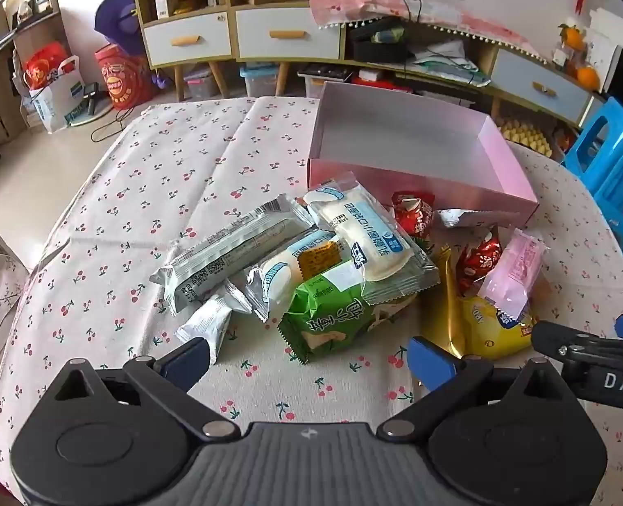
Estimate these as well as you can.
### The spot at pixel <223, 330> from the spot at pixel <204, 244>, distance (inches)?
3 inches

### Please report the distance between the lens and the spot at pixel <368, 184>.
A: 53 inches
B: 31 inches
C: 18 inches
D: 11 inches
D

### Looking at this photo, is the spot at pixel <97, 397> or the spot at pixel <194, 162> farther from where the picture was taken?
A: the spot at pixel <194, 162>
B: the spot at pixel <97, 397>
A

### The spot at pixel <194, 162> to the spot at pixel <368, 184>, how far?
A: 8 inches
B: 4 inches
A

### Where along the depth axis is the spot at pixel <450, 177>, counting from the camera?
A: 29 inches
B: 13 inches
B

### Tell me the distance between the camera and the spot at pixel <223, 330>.
A: 2 inches
B: 4 inches
C: 8 inches
C

